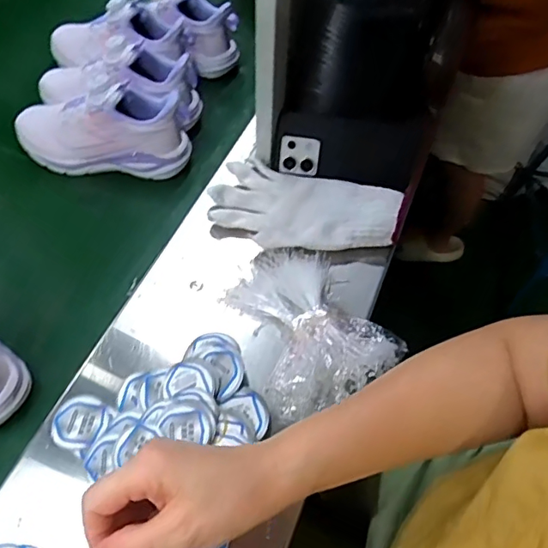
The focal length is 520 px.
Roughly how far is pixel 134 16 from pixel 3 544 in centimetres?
63.3

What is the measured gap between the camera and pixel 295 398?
1.509 feet

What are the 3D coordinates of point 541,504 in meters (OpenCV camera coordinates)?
(0.145, 0.125, 0.281)

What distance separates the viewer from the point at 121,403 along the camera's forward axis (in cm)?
47.1

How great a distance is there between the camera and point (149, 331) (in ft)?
1.699

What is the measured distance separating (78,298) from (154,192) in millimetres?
173

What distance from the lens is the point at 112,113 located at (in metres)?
0.604

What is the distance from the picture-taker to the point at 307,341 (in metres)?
0.485

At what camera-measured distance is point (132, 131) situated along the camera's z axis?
61.9 cm

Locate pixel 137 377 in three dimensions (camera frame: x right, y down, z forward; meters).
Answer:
(-0.127, 0.097, 0.483)

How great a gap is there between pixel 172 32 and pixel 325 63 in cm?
25.7

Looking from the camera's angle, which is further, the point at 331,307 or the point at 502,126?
the point at 502,126

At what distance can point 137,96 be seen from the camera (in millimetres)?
634

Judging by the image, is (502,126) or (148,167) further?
(502,126)

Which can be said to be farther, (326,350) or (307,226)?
(307,226)

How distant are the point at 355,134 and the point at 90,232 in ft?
1.113

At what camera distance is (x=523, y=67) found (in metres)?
0.930

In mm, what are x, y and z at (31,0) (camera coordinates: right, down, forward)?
(-468, -528, 1001)

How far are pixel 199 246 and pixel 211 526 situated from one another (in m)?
0.350

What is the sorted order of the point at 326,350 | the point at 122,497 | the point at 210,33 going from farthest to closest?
the point at 210,33
the point at 326,350
the point at 122,497

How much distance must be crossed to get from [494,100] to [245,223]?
0.658 meters

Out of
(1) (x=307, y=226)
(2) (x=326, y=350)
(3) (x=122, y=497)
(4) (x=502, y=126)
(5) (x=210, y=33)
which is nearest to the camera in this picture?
(3) (x=122, y=497)

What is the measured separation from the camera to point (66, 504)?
42.2 cm
